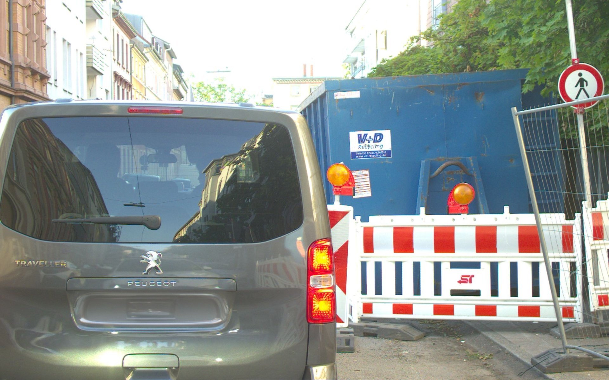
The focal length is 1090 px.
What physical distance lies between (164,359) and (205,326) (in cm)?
25

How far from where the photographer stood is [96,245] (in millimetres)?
4987

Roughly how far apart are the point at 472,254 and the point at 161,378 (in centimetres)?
561

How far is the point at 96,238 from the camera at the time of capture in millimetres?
4975

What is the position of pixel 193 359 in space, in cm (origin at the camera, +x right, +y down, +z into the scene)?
(-50, 79, 500)

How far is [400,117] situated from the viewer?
11.7m

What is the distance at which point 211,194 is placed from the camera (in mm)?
5044

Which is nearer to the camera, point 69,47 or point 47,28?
point 47,28

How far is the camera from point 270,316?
5.14 metres

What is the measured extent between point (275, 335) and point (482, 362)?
4564 mm

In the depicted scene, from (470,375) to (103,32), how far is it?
47.4m

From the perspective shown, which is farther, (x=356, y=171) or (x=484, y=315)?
(x=356, y=171)

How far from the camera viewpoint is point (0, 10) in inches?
1214

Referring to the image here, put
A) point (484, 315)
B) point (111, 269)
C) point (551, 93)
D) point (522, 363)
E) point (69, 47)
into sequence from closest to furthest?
point (111, 269) → point (522, 363) → point (484, 315) → point (551, 93) → point (69, 47)

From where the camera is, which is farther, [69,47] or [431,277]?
[69,47]

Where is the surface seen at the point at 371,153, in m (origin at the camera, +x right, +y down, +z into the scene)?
(0.75, -0.35, 11.70)

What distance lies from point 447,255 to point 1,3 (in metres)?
23.8

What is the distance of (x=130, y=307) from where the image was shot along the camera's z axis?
16.3 feet

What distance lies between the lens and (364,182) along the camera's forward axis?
1169 cm

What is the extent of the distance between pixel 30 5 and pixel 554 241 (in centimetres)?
2683

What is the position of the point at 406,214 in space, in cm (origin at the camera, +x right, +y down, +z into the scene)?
(108, 29, 1123)

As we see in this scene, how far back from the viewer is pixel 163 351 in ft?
16.5

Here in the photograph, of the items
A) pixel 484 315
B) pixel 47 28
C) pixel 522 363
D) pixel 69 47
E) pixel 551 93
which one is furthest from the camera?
pixel 69 47
